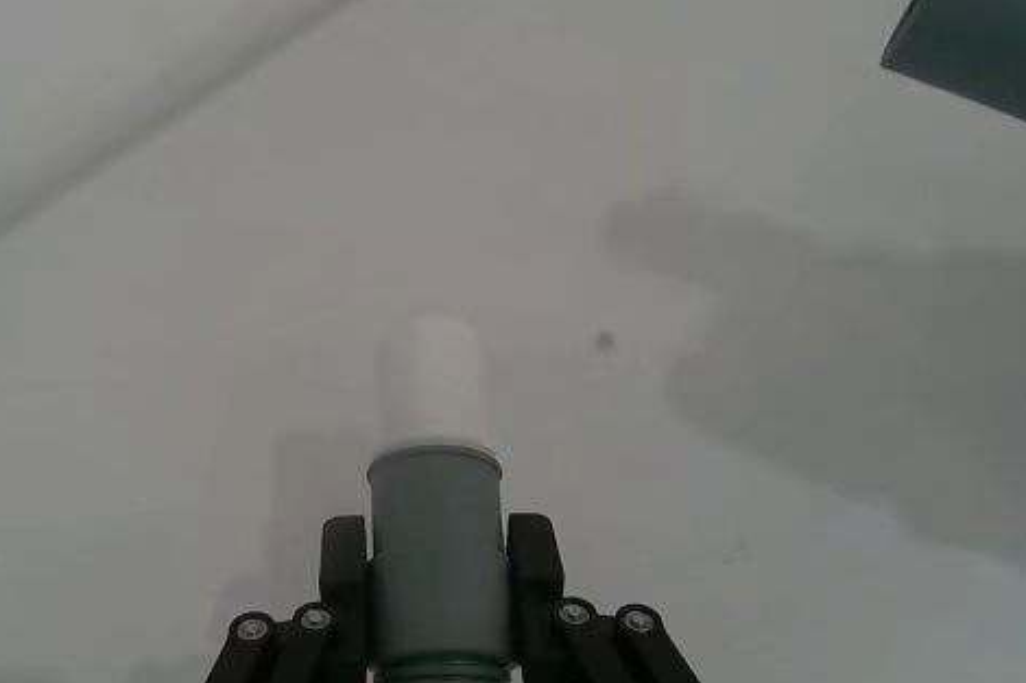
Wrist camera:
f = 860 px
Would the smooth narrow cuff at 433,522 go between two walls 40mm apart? Yes.
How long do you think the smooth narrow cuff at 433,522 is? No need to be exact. 36mm.
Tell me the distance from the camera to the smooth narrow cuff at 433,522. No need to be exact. 151mm.
